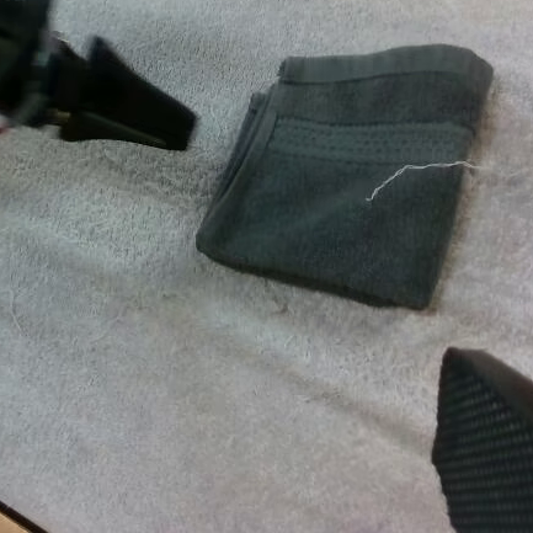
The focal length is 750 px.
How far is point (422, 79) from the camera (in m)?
0.48
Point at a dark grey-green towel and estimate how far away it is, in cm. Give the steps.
Location: (341, 121)
Edge pixels: (241, 130), (459, 187)
Span in pixels = sqrt((459 - 241)**2 + (187 - 130)**2) = 225 px
Physical span ~ 14.3 cm
Depth = focal length * physical span / span in pixels = 750 * 14.3 / 225 = 47.7 cm
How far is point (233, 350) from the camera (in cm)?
44.9
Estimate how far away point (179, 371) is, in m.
0.46
